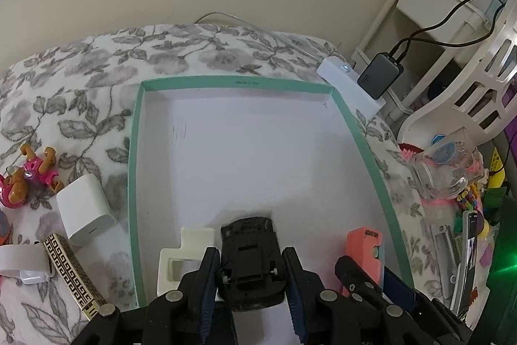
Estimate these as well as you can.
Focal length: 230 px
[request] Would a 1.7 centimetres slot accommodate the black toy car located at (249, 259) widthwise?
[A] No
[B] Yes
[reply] A
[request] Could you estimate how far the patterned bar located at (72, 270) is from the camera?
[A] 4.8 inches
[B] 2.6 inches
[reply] A
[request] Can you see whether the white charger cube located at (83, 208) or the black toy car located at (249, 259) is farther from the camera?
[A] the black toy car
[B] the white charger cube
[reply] B
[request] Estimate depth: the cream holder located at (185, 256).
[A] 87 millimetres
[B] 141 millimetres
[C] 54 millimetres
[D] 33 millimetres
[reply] B
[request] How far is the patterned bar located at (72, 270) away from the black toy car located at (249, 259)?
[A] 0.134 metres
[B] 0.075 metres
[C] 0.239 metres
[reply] A
